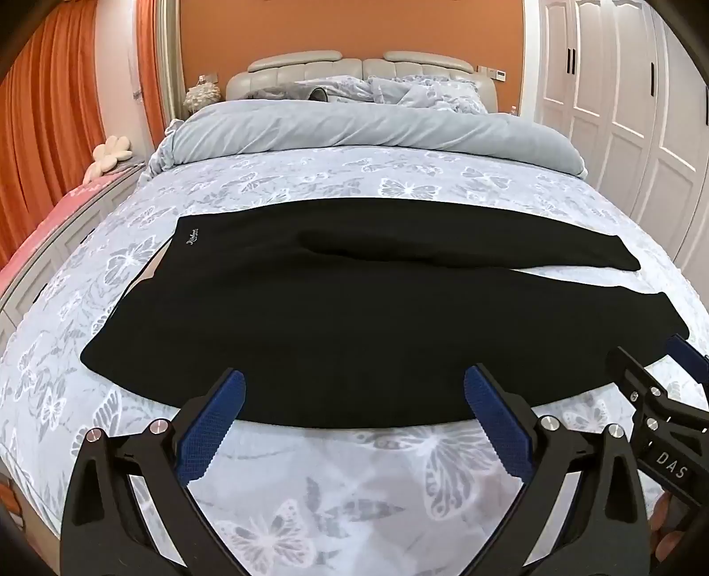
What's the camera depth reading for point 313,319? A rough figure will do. ~26 centimetres
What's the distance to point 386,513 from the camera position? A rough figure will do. ~14 centimetres
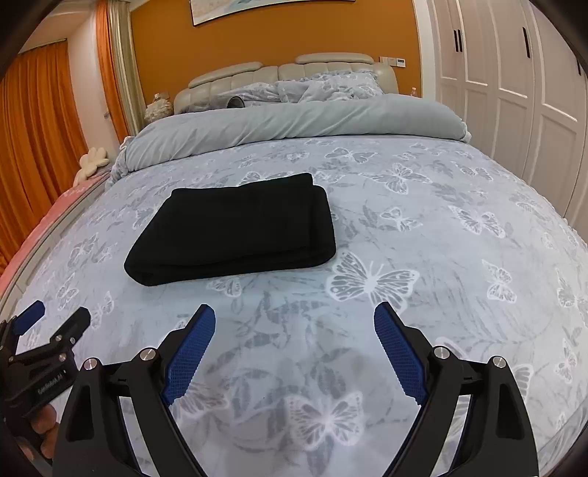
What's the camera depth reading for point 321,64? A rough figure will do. ~135 centimetres
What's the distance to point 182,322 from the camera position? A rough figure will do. ~25 centimetres
